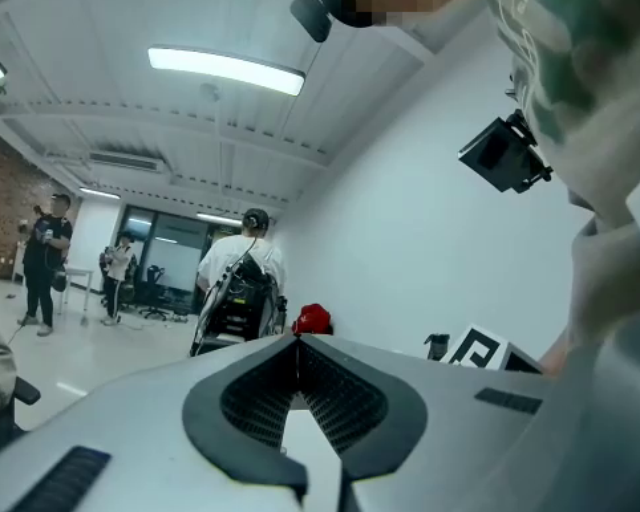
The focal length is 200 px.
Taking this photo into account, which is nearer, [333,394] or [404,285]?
[333,394]

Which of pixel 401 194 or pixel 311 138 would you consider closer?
pixel 401 194

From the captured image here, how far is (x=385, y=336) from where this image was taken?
121.8cm

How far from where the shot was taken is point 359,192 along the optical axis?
1.723 metres

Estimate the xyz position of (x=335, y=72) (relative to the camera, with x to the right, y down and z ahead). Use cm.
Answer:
(17.6, -157.9, 134.1)

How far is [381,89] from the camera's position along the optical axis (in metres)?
1.457

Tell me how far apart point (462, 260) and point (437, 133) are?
31.98 inches

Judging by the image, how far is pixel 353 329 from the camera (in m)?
1.470

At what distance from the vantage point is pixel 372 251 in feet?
4.808

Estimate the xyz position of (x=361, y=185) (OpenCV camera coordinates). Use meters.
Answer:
(0.381, -0.628, 1.716)

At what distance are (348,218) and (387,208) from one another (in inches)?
17.68

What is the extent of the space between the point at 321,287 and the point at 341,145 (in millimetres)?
1628

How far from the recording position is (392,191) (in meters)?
1.383

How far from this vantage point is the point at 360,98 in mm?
1575

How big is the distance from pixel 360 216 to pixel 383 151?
0.582 metres

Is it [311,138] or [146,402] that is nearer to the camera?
[146,402]

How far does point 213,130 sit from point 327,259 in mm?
1959

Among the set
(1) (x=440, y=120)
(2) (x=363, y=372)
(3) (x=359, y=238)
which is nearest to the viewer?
(2) (x=363, y=372)

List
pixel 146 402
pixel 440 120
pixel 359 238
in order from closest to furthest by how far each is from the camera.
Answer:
pixel 146 402
pixel 440 120
pixel 359 238

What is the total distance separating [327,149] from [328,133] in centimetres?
23.2

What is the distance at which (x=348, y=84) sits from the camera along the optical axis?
4.732ft

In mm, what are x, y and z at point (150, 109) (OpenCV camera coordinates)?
(-1935, -1694, 1484)

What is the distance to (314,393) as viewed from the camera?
92 millimetres
